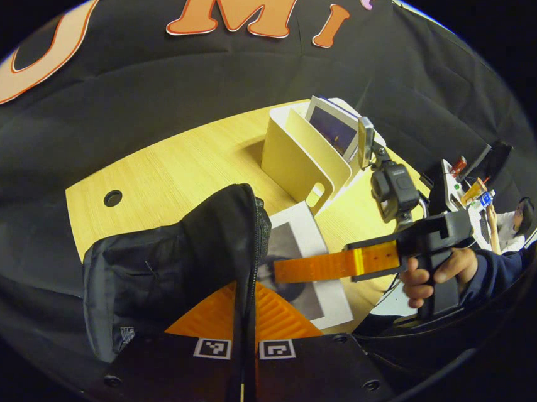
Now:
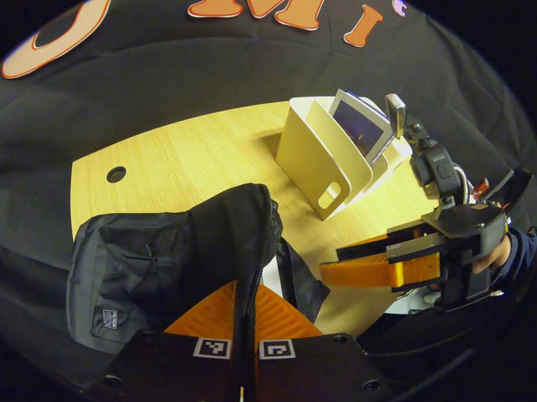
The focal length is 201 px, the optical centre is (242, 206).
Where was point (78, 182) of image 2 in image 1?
[76, 209]
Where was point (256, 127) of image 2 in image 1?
[238, 138]
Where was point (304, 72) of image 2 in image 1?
[276, 79]
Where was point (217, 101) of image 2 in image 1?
[198, 116]
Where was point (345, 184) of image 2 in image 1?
[328, 182]
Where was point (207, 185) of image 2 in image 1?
[203, 198]
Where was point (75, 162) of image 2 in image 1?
[68, 189]
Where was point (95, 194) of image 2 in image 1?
[95, 219]
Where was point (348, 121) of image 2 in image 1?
[323, 125]
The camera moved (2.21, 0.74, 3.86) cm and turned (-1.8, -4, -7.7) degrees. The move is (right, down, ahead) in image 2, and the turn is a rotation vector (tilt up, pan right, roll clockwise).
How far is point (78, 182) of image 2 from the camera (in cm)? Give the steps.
Match in image 1: (76, 209)
Lens distortion: too large to triangulate
Depth ≈ 44.0 cm
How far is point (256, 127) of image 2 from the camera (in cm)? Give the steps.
Match in image 1: (238, 138)
Lens distortion: too large to triangulate
Depth ≈ 59.8 cm
